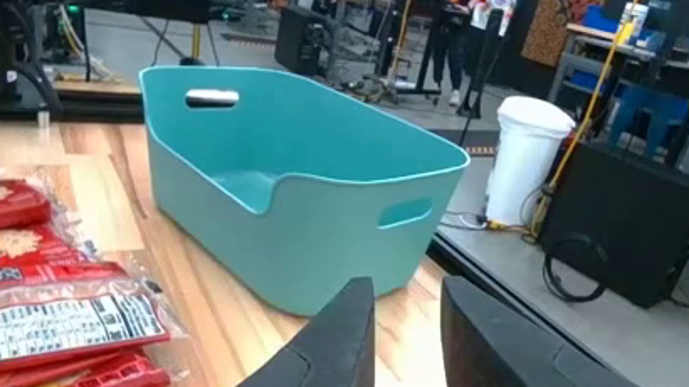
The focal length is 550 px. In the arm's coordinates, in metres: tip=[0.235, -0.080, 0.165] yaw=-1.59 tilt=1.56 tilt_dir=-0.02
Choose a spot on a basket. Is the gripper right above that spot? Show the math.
Basket: pixel (298, 185)
Going straight down, the gripper lands: below the picture
Error right in the picture: about -0.039 m
Error up in the picture: about 0.235 m
Picture right, in the arm's axes = (cos(yaw), sin(yaw)) = (cos(-1.59), sin(-1.59)) = (-0.019, -1.000)
Picture up, in the arm's axes = (-sin(yaw), cos(yaw)) = (1.000, -0.019)
Move = error right * picture right + error up * picture up = -0.039 * (-0.019, -1.000) + 0.235 * (1.000, -0.019) = (0.236, 0.035) m
Target = tip + move = (0.235, -0.080) + (0.236, 0.035) = (0.471, -0.045) m
Length of the move = sqrt(0.236^2 + 0.035^2) = 0.239 m
Lined up (within 0.02 m)? 0.239 >= 0.02, so no
